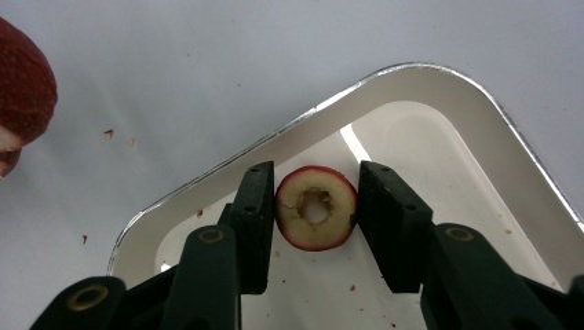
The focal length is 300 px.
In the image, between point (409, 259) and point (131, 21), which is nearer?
point (409, 259)

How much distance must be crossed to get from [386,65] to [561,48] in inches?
2.56

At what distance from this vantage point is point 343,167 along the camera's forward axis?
0.382 ft

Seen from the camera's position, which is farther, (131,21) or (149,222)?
(131,21)

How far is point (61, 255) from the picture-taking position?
12.9cm

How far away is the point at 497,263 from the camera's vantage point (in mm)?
56

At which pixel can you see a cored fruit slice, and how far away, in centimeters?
(317, 208), 9.3 centimeters

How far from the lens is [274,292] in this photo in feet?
0.378

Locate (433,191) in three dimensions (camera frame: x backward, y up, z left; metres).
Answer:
(-0.112, -0.010, -0.053)

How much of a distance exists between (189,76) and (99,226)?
76 mm

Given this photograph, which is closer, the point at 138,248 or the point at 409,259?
the point at 409,259

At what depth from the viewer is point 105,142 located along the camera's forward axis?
131 millimetres

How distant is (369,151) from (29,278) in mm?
155

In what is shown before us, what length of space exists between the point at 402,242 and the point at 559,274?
0.078 metres

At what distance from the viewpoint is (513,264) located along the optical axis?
0.351 ft

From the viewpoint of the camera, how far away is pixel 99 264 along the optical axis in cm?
12.7

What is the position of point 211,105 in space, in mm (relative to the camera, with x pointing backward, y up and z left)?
(-127, 25, 34)

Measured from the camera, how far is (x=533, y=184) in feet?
0.317

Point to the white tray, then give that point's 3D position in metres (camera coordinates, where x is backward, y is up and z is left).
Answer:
[441,103], at (-0.110, 0.022, -0.055)
